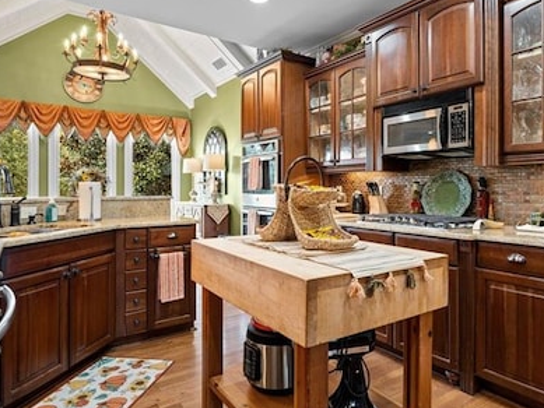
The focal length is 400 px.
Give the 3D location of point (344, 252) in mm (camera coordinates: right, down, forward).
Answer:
(292, 188, 1569)

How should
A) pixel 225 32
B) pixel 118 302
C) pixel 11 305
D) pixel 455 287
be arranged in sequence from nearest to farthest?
pixel 11 305
pixel 455 287
pixel 118 302
pixel 225 32

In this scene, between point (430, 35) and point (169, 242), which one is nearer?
point (430, 35)

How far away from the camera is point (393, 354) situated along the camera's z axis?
2.86 meters

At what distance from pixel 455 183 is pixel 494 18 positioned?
1.21 metres

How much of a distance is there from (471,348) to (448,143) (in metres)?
1.34

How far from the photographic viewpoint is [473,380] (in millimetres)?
2327

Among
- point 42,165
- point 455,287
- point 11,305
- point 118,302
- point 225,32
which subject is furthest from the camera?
point 42,165

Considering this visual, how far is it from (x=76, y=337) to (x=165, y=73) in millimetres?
6072

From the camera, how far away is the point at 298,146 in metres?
4.32

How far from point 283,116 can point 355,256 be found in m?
2.94

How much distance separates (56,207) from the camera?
10.9 feet

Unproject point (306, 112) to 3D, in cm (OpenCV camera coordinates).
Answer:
(40, -100, 430)

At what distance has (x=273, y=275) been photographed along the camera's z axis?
4.36 feet

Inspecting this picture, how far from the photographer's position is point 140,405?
2.36 meters

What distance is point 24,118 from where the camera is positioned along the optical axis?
22.1ft

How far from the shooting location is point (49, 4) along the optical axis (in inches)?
260

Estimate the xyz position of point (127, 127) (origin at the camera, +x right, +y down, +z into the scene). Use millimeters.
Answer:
(-2577, -1398, 7525)

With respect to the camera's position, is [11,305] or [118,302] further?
[118,302]

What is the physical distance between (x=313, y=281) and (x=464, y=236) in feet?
4.97

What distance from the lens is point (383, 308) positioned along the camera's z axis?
1.33 metres

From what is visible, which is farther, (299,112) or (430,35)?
(299,112)

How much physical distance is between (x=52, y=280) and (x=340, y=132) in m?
2.63
